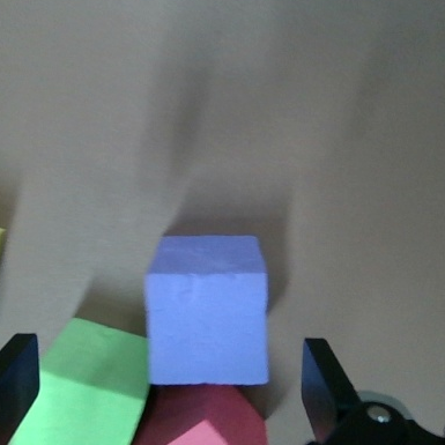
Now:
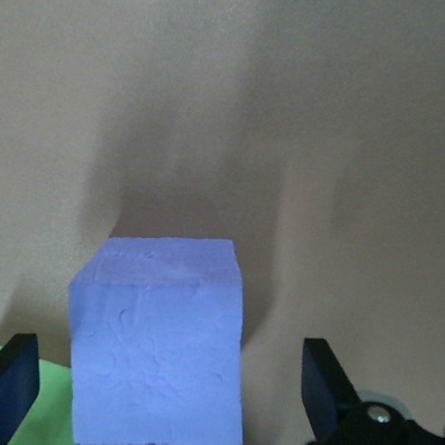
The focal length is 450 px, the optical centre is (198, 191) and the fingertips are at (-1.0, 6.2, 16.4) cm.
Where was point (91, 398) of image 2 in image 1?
[162, 352]
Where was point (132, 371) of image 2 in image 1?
[190, 333]
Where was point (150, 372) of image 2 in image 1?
[203, 333]
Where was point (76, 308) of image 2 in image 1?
[150, 290]
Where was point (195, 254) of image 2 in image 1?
[230, 249]
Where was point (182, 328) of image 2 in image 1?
[224, 303]
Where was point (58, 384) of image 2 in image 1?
[129, 345]
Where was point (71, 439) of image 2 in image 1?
[147, 380]
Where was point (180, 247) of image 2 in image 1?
[219, 244]
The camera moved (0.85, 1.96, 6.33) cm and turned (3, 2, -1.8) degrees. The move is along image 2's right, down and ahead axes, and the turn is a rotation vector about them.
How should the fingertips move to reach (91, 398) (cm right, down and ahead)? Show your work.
In image 1: (162, 352)
Lens distortion: small
With the camera's turn undone = (162, 352) rotated by (-3, -2, 1.8) degrees = (140, 378)
Parallax in x = 140 − 91 = 49 px
Pixels from centre = 140 − 198 = -58 px
Depth = (focal length × move right − pixels from centre × move ahead) / parallax = (450 × 0.85 − (-58) × 6.33) / 49 = (382.5 − (-367.14)) / 49 = 749.64 / 49 = 15.3 cm
Right of the camera = (x − centre x) × depth / focal length = (91 − 198) × 15.3 / 450 = -3.6 cm
Down from the camera = (y − centre y) × depth / focal length = (398 − 191) × 15.3 / 450 = 7.0 cm
From the fingertips = (right, down, depth) − fingertips = (-3.6, 7.0, 15.3) − (-1.0, 6.2, 16.4) = (-2.6, 0.8, -1.1) cm
Would closing now pinch that exact spot? maybe
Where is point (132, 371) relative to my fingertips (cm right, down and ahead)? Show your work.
In image 1: (190, 333)
Lens distortion: small
With the camera's turn undone = (190, 333) rotated by (-3, -2, 1.8) degrees = (169, 359)
Parallax in x = 169 − 132 = 37 px
Pixels from centre = 169 − 198 = -29 px
Depth = (focal length × move right − pixels from centre × move ahead) / parallax = (450 × 0.85 − (-29) × 6.33) / 37 = (382.5 − (-183.57)) / 37 = 566.07 / 37 = 15.3 cm
Right of the camera = (x − centre x) × depth / focal length = (132 − 198) × 15.3 / 450 = -2.2 cm
Down from the camera = (y − centre y) × depth / focal length = (371 − 191) × 15.3 / 450 = 6.1 cm
From the fingertips = (right, down, depth) − fingertips = (-2.2, 6.1, 15.3) − (-1.0, 6.2, 16.4) = (-1.2, -0.1, -1.1) cm
Would closing now pinch that exact spot? yes
